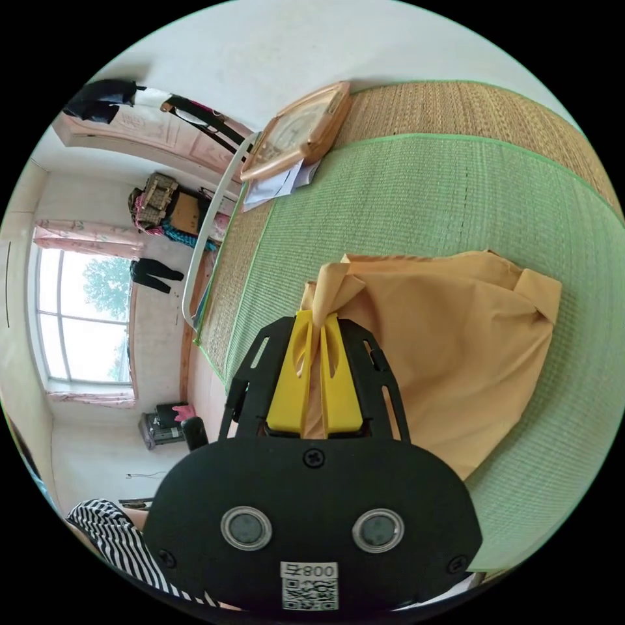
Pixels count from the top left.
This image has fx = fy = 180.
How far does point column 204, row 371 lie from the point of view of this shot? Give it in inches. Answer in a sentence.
Point column 204, row 371 lies at roughly 110.2 inches from the camera.
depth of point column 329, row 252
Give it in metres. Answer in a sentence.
Relative to the camera, point column 329, row 252 sits at a depth of 0.418 metres.
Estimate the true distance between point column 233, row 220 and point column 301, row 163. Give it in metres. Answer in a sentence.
Going straight from point column 233, row 220 to point column 301, row 163 covers 0.509 metres.
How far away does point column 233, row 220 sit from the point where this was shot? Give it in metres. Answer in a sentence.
Along the camera's viewing axis, point column 233, row 220 is 0.788 metres out.
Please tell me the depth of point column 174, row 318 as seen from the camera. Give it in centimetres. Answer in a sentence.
The z-distance from the camera to point column 174, row 318 is 291.2 centimetres.
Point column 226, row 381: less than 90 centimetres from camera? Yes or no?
Yes
